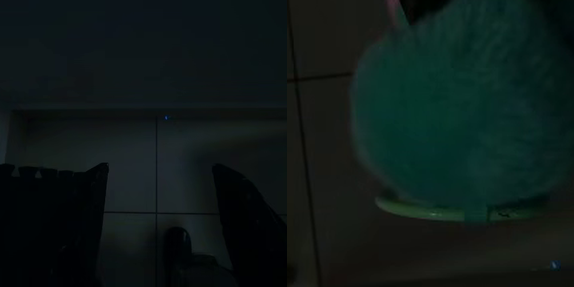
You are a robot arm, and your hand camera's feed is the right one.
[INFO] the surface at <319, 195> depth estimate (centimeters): 68.4
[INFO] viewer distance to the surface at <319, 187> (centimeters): 68.2
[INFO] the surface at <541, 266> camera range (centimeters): 69.7
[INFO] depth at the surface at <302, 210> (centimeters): 68.6
